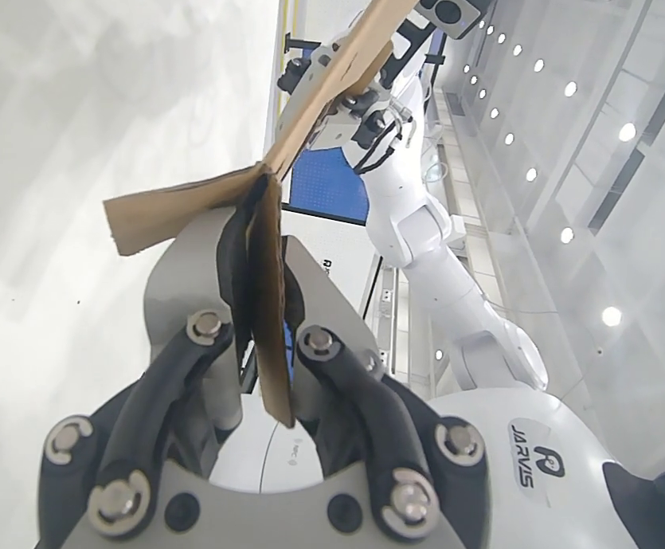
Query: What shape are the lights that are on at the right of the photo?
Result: They look like small round spots.
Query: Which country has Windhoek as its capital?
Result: Namibia
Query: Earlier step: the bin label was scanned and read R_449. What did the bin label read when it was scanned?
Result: The bin label read R_449.
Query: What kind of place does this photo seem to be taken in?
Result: It looks like a bright indoor lab or workshop with many small round lights overhead.
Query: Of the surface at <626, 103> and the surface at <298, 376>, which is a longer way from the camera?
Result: the surface at <626, 103>
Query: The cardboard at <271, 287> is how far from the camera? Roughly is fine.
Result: 0.1 meters
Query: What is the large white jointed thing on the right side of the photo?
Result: It is a robot arm.
